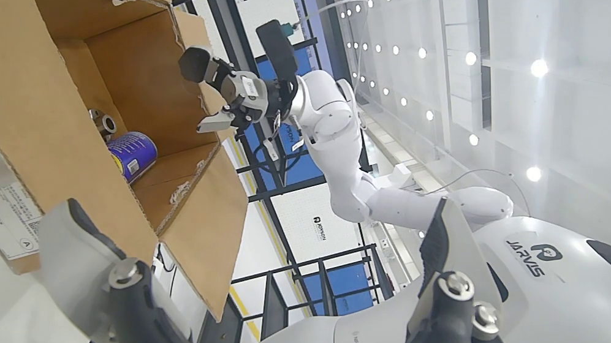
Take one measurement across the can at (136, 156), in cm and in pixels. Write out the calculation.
Actual size ≈ 6.2 cm
Opposite edges: (123, 134), (145, 171)
Size in the image = sqrt((145 - 123)^2 + (171 - 134)^2) = 43 px
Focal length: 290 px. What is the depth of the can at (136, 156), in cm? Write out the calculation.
Depth = focal length * actual size / size in the image = 290 * 6.2 / 43 = 41.8 cm
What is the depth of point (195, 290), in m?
0.299
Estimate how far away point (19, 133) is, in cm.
13.0
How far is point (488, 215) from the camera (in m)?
0.563
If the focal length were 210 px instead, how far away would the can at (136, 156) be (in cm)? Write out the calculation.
Depth = focal length * actual size / size in the image = 210 * 6.2 / 43 = 30.3 cm
